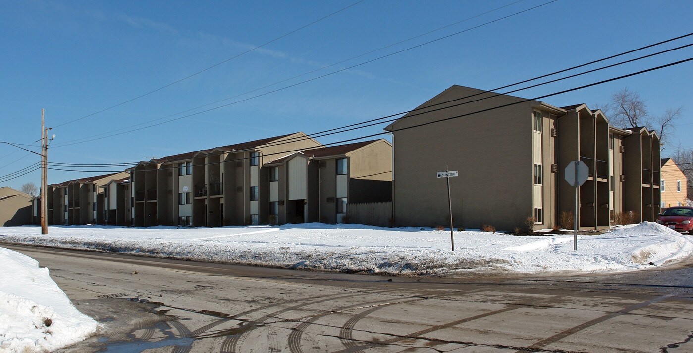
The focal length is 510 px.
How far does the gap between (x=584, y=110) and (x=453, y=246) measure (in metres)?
19.9

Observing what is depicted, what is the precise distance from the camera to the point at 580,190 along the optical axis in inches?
1276

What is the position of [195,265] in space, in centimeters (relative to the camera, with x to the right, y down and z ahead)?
(-549, 323, 1844)

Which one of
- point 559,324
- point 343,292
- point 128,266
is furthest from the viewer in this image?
point 128,266

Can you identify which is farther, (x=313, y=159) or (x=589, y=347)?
(x=313, y=159)

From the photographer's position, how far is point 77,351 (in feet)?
21.4

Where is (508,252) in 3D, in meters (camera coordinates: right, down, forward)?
(4.99, 2.33, 15.54)

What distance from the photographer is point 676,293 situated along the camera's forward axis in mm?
9805

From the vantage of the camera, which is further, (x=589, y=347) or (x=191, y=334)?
(x=191, y=334)

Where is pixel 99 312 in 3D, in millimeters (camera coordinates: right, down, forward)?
(-4464, 2465, 9148)

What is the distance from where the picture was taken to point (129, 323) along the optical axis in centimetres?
825

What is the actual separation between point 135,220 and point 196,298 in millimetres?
49238

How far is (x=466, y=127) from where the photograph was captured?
31.0 metres

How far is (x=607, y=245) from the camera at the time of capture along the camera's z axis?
17484 millimetres

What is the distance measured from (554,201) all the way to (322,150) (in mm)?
20303

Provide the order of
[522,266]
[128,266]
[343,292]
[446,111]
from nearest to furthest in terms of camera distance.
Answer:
1. [343,292]
2. [522,266]
3. [128,266]
4. [446,111]

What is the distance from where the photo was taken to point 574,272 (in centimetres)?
1343

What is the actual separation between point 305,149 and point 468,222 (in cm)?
2056

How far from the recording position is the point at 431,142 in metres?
32.8

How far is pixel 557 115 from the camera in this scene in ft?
102

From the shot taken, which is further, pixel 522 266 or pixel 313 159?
pixel 313 159

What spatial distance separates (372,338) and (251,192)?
127ft

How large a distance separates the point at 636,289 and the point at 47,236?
1517 inches
